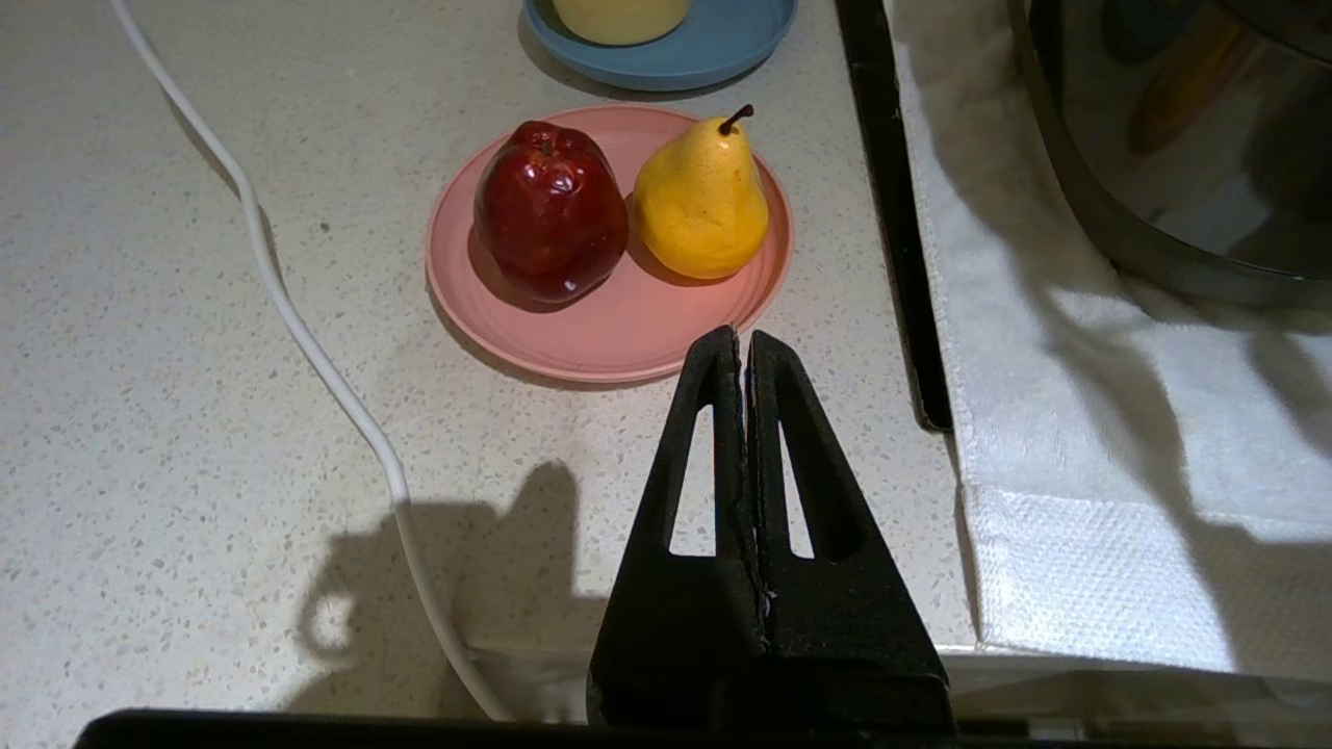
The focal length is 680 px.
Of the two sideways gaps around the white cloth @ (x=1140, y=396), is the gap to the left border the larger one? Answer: yes
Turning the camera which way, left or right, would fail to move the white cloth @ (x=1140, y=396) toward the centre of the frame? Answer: left
